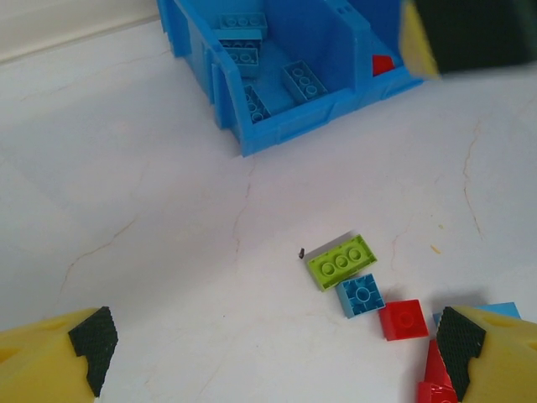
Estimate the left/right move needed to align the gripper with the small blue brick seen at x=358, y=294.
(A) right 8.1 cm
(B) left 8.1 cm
(A)
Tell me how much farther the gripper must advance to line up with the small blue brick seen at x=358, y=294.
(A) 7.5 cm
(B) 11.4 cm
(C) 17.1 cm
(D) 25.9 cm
(C)
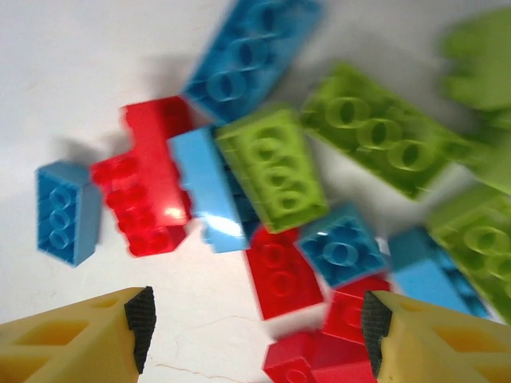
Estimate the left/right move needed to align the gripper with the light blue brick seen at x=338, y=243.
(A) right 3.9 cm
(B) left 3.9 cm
(A)
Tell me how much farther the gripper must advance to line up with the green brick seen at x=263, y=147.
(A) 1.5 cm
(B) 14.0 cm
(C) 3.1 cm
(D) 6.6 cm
(D)
